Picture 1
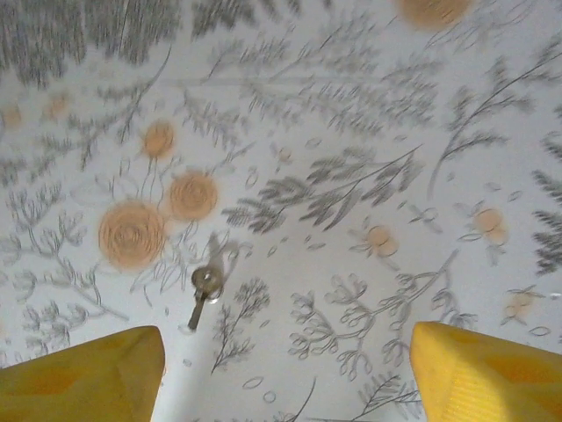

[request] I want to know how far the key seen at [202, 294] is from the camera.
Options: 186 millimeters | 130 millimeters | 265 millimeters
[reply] 186 millimeters
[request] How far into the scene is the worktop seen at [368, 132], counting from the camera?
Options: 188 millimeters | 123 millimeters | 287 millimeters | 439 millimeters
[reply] 188 millimeters
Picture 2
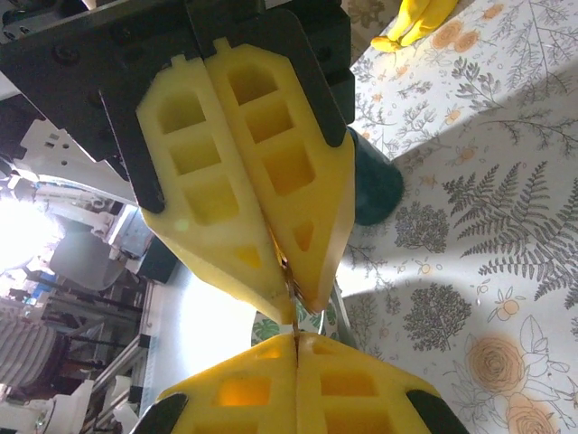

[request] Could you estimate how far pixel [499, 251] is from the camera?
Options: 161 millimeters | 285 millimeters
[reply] 285 millimeters
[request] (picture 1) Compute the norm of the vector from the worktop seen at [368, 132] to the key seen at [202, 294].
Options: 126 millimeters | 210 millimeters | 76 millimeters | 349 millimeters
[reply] 126 millimeters
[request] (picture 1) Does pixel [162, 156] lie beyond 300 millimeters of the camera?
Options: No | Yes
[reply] No
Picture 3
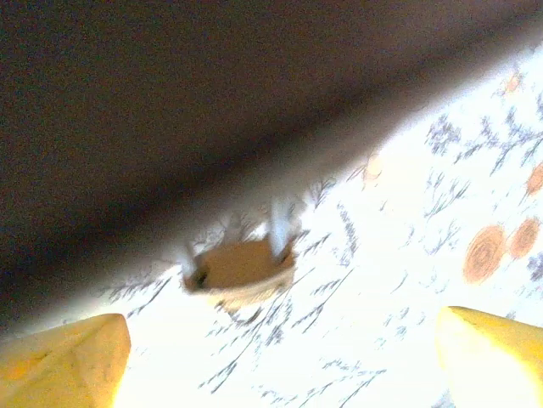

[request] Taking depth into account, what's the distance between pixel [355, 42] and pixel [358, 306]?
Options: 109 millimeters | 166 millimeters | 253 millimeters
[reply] 109 millimeters
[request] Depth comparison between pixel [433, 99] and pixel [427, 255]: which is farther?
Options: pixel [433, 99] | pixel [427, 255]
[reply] pixel [427, 255]
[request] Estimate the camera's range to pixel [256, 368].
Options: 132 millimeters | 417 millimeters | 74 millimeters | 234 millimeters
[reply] 132 millimeters
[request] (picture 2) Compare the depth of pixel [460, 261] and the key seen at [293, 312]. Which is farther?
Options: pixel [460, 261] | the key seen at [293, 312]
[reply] pixel [460, 261]
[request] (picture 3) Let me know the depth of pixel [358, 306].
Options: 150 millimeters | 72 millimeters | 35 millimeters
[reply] 150 millimeters
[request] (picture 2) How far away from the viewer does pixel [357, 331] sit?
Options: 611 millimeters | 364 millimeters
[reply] 364 millimeters
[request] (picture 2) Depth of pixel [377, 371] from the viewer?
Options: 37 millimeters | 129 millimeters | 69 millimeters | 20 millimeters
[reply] 69 millimeters
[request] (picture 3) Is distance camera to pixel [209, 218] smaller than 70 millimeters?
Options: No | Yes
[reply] No
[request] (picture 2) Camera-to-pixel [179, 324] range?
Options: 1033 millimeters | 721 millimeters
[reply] 721 millimeters
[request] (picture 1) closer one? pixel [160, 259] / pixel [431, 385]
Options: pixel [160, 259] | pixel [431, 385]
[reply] pixel [431, 385]
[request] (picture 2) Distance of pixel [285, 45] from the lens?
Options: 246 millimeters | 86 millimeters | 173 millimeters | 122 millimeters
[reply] 86 millimeters
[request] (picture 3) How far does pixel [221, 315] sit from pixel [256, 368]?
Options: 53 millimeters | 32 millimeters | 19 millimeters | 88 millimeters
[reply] 32 millimeters
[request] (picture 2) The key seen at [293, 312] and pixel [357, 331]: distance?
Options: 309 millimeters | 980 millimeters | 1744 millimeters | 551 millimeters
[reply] 309 millimeters
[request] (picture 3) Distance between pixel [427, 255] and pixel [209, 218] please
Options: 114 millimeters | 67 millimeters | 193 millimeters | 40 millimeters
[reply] 114 millimeters
